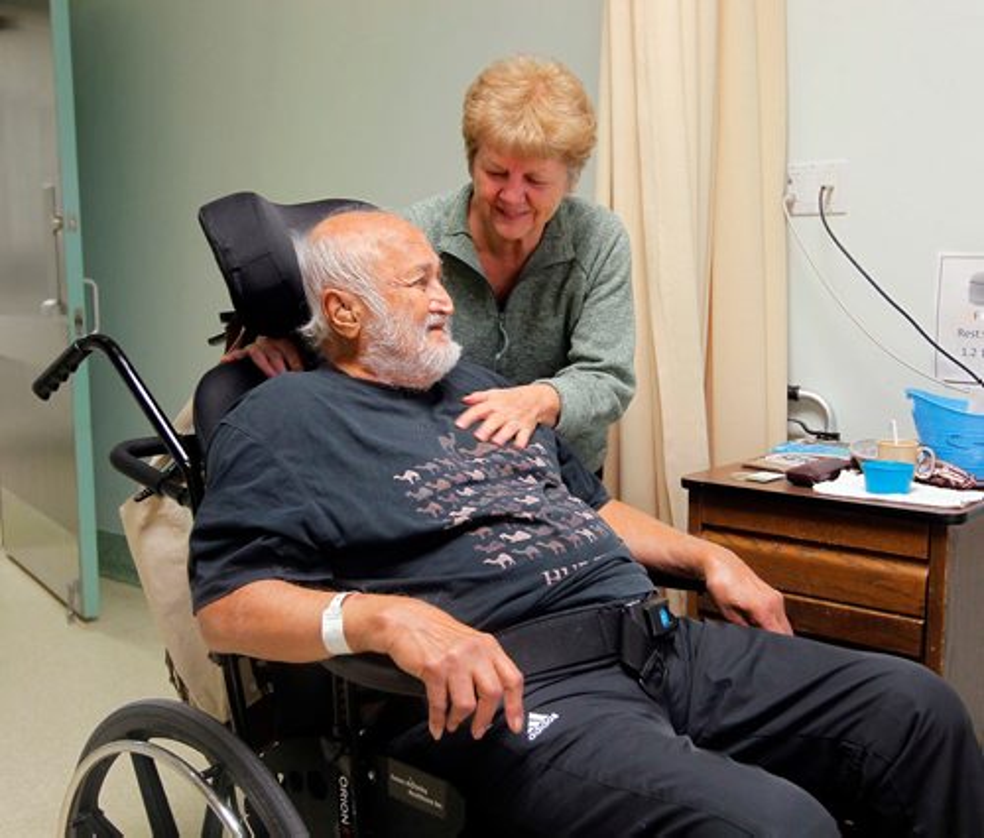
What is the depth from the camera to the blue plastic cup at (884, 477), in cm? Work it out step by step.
Edge pixels: (862, 474), (914, 476)
True size across the view ≈ 8.5 cm
Apparent size = √((914 − 862)² + (476 − 474)²) = 52 px
Focal length ≈ 1090 px
Depth = focal length × true size / apparent size = 1090 × 8.5 / 52 = 178.2 cm
